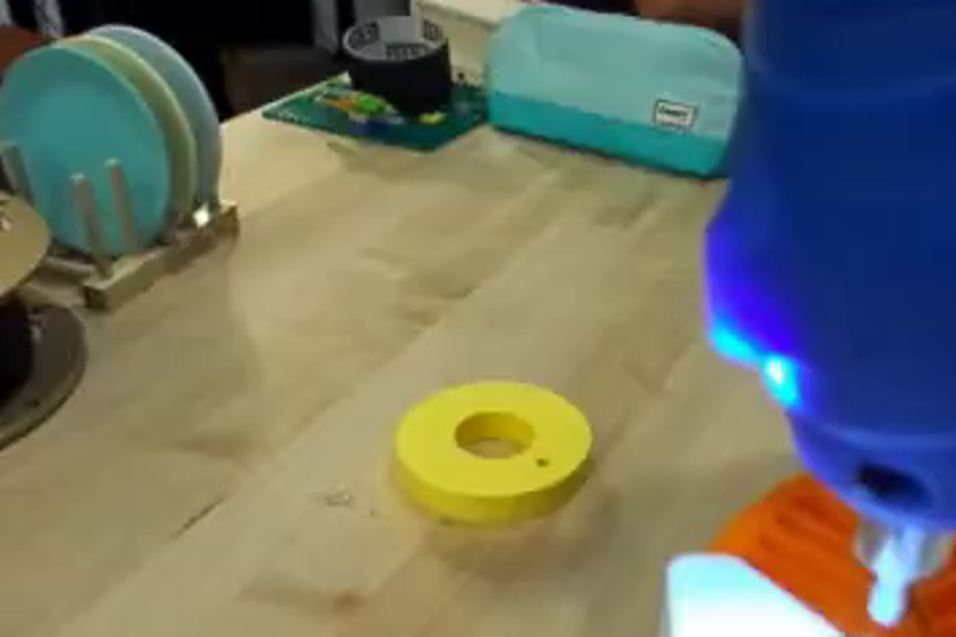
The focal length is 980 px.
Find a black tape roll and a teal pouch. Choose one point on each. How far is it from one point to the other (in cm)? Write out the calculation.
Black tape roll: pixel (392, 47), depth: about 81.4 cm
Teal pouch: pixel (614, 85), depth: about 76.9 cm
Offset in the image plane: about 19.0 cm
Depth offset = 81.4 - 76.9 = 4.5 cm
Total distance = sqrt(offset in the image plane^2 + depth offset^2) = sqrt(19.0^2 + 4.5^2) = 19.5 cm
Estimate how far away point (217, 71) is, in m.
2.293
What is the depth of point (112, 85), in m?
0.541
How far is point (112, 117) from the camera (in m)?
0.548
